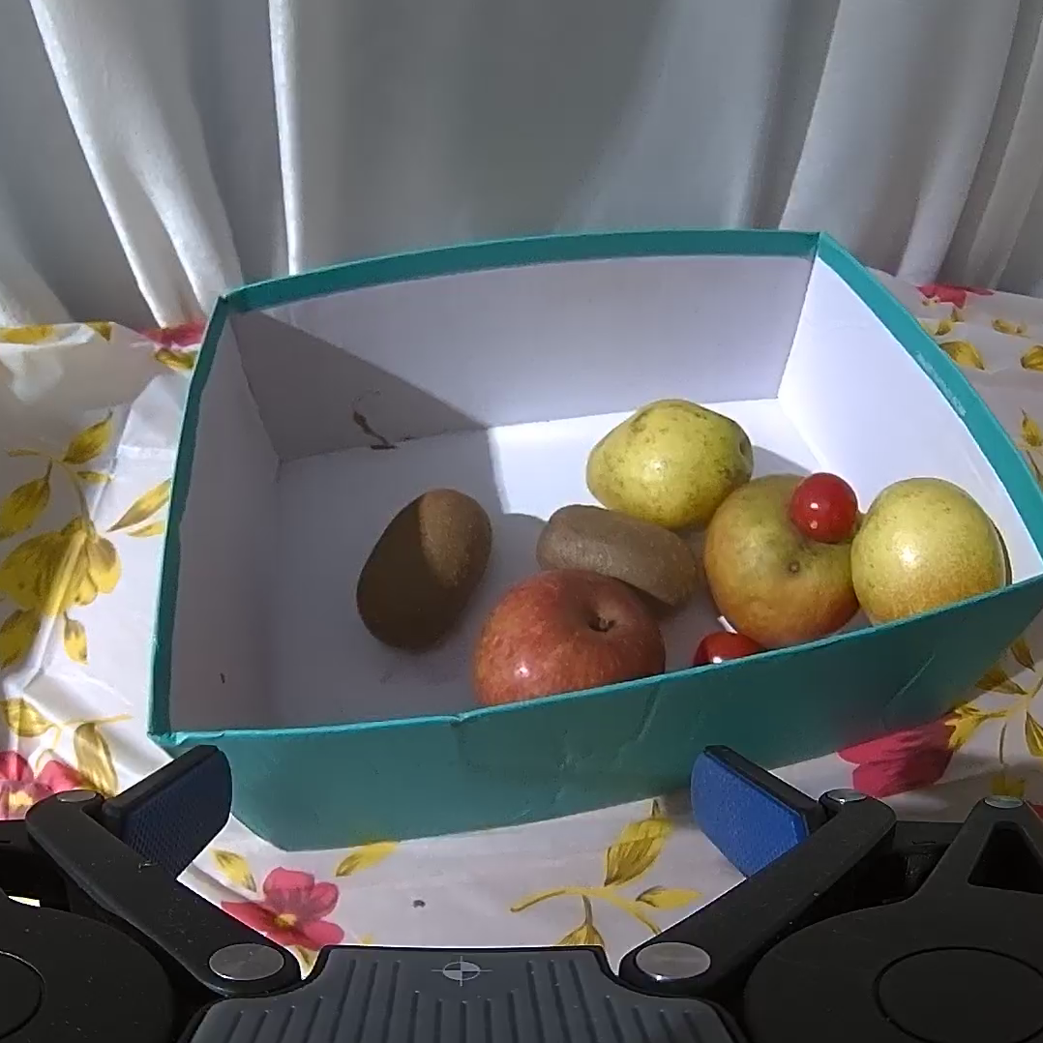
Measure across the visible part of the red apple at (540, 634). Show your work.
Real span ≈ 6.6 cm
Endpoints: (475, 646), (656, 614)
Span in the image = √((656 - 475)² + (646 - 614)²) = 184 px
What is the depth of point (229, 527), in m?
0.268
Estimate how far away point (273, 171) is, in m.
0.371
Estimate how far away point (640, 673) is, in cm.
23.6
